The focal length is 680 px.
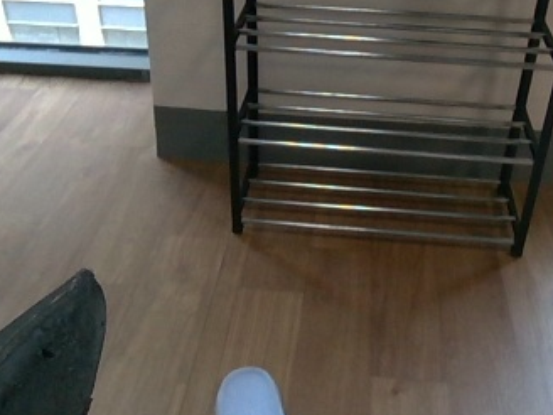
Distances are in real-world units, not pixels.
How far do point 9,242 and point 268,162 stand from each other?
0.459 meters

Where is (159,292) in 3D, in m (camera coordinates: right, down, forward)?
(-0.173, 0.124, 1.025)

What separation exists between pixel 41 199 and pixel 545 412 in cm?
88.7

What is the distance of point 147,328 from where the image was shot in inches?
38.24

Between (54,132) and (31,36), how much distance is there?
45.3 cm

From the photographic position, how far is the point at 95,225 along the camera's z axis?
3.809 feet

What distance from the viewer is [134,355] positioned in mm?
934

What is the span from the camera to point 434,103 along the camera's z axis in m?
1.162

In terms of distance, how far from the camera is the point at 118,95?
153.2 cm

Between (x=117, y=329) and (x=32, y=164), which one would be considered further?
(x=32, y=164)

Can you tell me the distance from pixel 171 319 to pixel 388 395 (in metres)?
0.323

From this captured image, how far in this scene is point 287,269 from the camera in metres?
1.049

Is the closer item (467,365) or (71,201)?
(467,365)

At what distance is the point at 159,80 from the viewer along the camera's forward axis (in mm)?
1225

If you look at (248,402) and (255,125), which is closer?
(248,402)

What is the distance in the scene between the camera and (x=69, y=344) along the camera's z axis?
9.0cm

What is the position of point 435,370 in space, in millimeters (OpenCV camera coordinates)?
(209, 211, 889)
